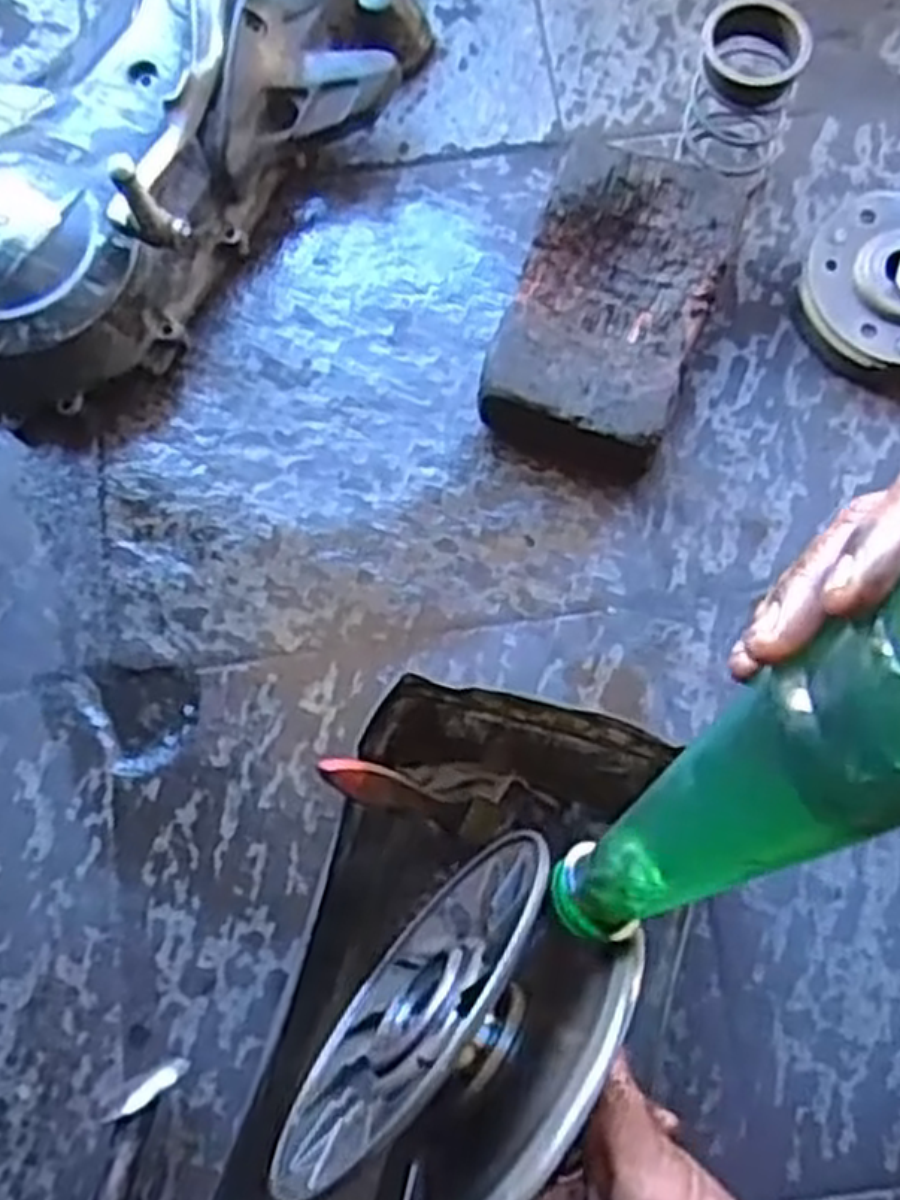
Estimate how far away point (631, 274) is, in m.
0.60
